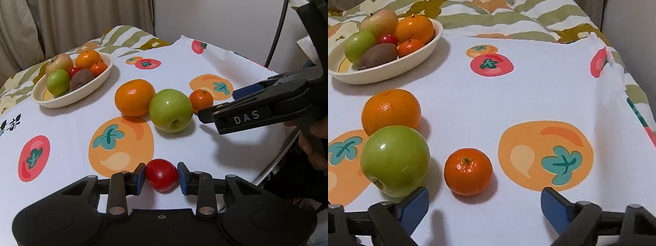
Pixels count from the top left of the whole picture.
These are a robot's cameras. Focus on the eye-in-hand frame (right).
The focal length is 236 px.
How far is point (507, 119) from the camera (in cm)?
23.8
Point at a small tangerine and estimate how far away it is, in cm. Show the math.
Location: (468, 171)
Endpoints: (443, 172), (493, 172)
Span in pixels = 493 − 443 = 50 px
True span ≈ 3.7 cm
Depth = focal length × true span / span in pixels = 236 × 3.7 / 50 = 17.5 cm
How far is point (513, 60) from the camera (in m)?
0.321
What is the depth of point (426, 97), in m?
0.268
